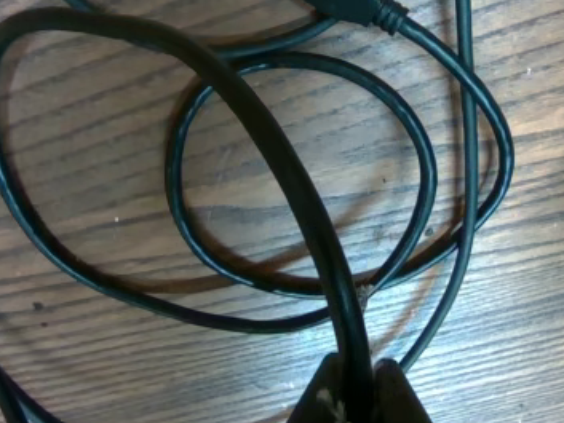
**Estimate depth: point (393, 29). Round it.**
roughly 5 inches

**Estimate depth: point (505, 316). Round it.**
roughly 7 inches

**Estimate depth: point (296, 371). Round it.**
roughly 8 inches

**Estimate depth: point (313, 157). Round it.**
roughly 6 inches

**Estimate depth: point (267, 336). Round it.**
roughly 7 inches

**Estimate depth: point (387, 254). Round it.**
roughly 7 inches

